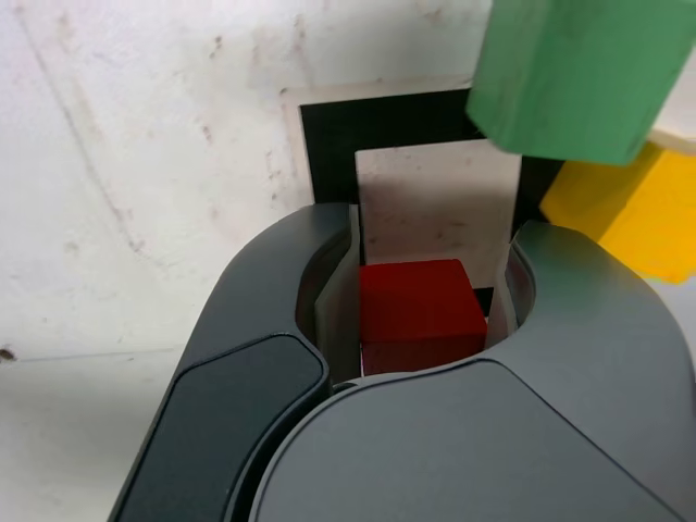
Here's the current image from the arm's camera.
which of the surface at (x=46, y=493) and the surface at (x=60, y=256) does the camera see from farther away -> the surface at (x=46, y=493)
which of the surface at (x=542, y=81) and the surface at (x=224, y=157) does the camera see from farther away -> the surface at (x=224, y=157)
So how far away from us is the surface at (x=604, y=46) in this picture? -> ~99 millimetres
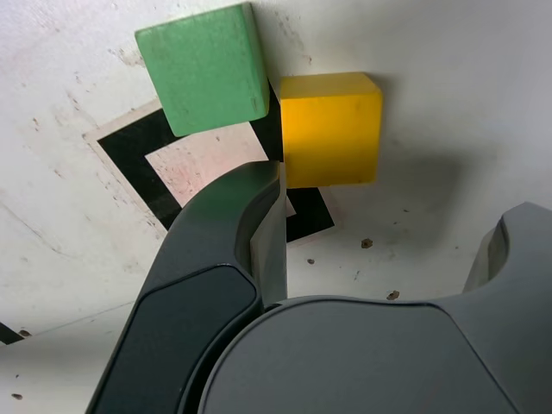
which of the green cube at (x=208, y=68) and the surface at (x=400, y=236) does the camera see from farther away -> the surface at (x=400, y=236)
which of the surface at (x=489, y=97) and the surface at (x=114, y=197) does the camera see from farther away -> the surface at (x=114, y=197)
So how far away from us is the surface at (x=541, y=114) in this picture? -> ~169 millimetres
